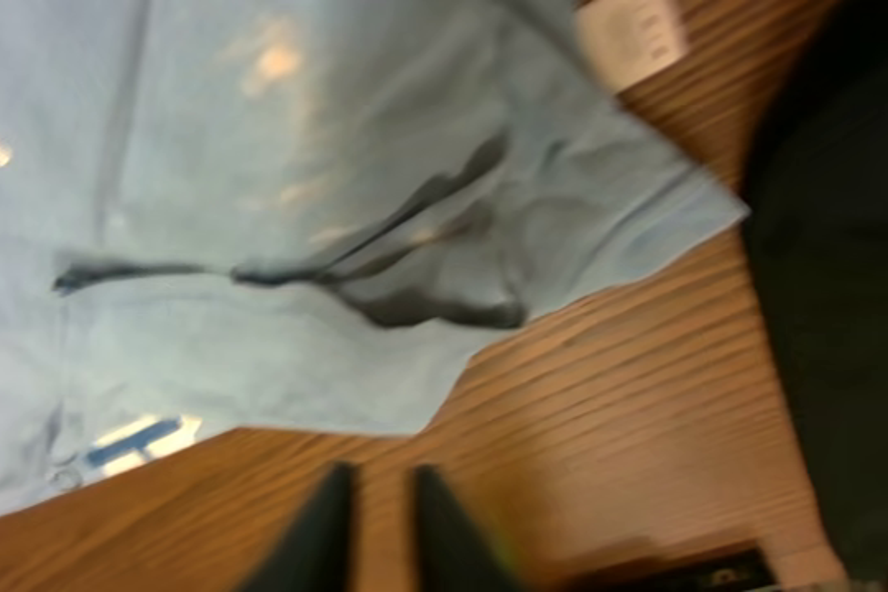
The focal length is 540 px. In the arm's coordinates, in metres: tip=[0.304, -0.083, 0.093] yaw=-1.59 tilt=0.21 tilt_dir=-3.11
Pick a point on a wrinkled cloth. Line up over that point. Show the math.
Wrinkled cloth: pixel (318, 183)
Going straight down, the gripper lands at: (380, 232)
Offset right in the picture ≈ -0.018 m
Offset up in the picture ≈ 0.018 m
Picture right, in the arm's axes = (cos(yaw), sin(yaw)) = (cos(-1.59), sin(-1.59)) = (-0.019, -1.000)
Picture up, in the arm's axes = (-sin(yaw), cos(yaw)) = (1.000, -0.019)
Move = offset right × picture right + offset up × picture up = -0.018 × (-0.019, -1.000) + 0.018 × (1.000, -0.019) = (0.018, 0.018) m
New position = tip + move = (0.304, -0.083) + (0.018, 0.018) = (0.322, -0.065) m
Length of the move = √(0.018² + 0.018²) = 0.025 m
Lined up already (within 0.02 m)? 0.025 ≥ 0.02, so no
